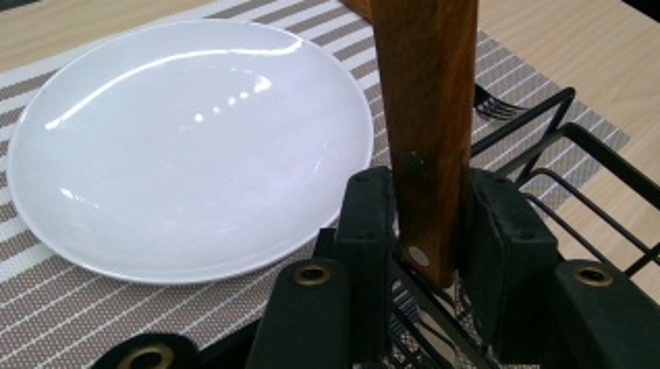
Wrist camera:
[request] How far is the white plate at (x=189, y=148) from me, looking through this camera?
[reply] 27.2 cm
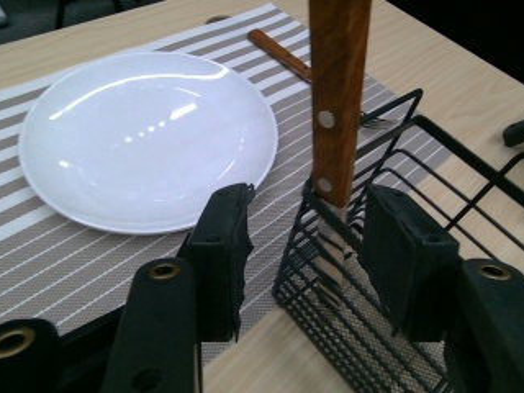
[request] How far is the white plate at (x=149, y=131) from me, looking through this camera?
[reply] 30.5 cm
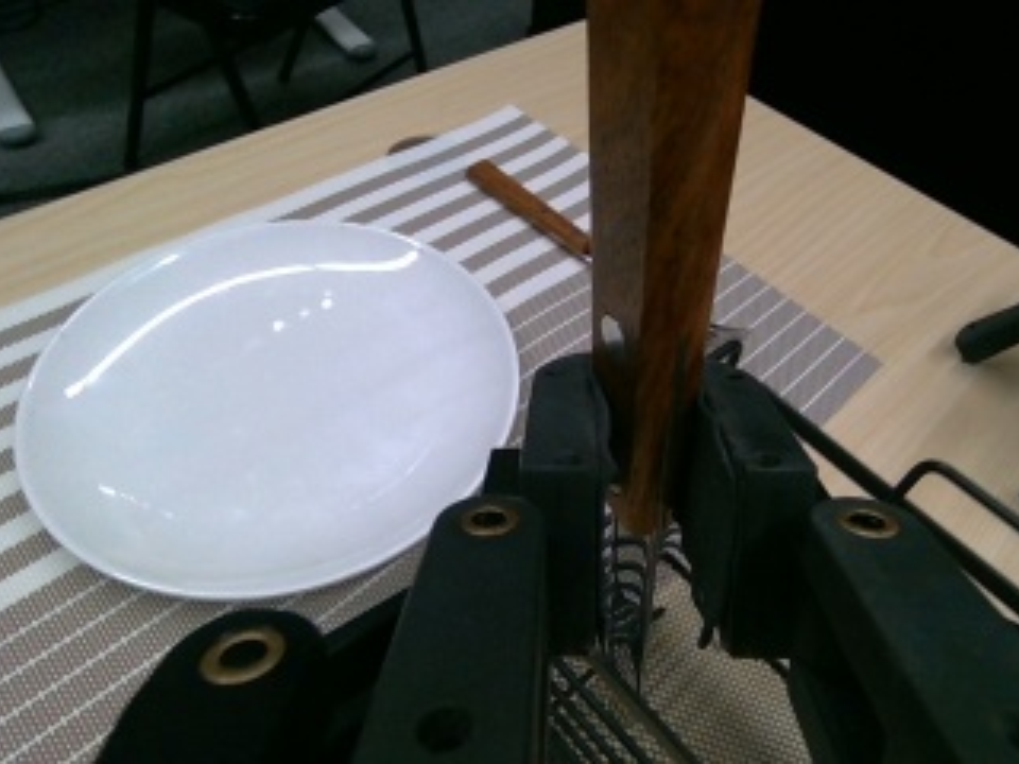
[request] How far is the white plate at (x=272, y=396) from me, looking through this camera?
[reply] 30.5 cm
